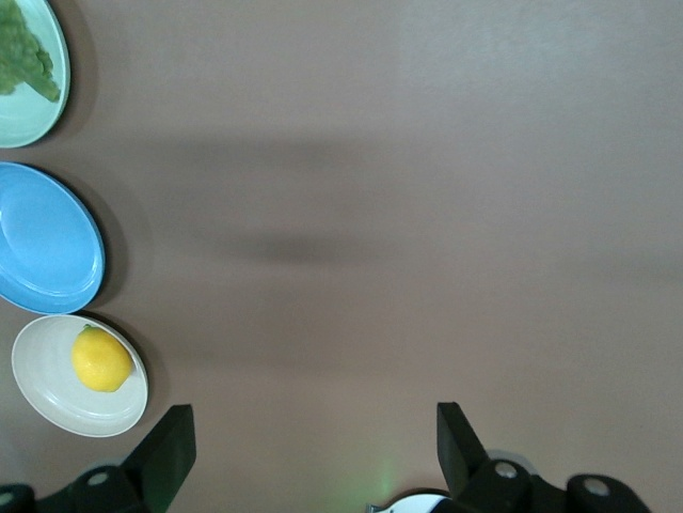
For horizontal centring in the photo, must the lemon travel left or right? right
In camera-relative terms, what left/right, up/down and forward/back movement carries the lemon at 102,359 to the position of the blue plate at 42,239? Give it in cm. left 8 cm, up 15 cm, forward 1 cm
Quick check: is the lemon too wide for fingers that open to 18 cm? no
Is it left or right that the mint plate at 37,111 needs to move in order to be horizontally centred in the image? right
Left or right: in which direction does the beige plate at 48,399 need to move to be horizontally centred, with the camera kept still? right
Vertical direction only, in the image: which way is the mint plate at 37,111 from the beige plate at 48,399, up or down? up
